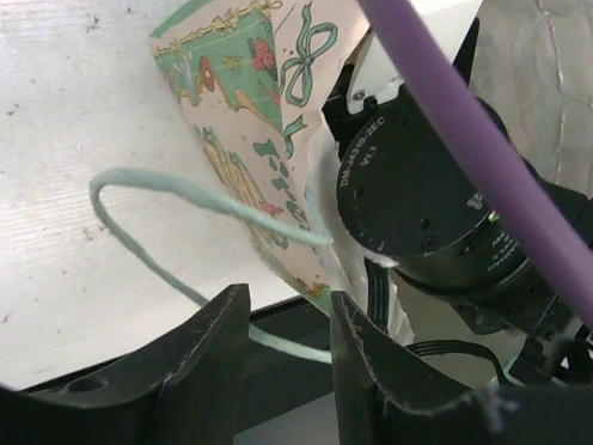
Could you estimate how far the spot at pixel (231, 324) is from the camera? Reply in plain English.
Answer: 0.116 m from the camera.
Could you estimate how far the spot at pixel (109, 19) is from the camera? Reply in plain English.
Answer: 0.331 m from the camera.
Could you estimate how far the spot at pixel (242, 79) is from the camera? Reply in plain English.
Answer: 0.220 m from the camera.
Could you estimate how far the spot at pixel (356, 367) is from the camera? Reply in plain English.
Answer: 0.084 m from the camera.
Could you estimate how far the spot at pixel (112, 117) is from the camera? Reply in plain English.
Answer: 0.352 m from the camera.
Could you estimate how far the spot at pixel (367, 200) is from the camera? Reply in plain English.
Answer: 0.153 m from the camera.
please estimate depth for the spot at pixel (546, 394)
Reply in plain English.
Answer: Roughly 0.032 m from the viewpoint.
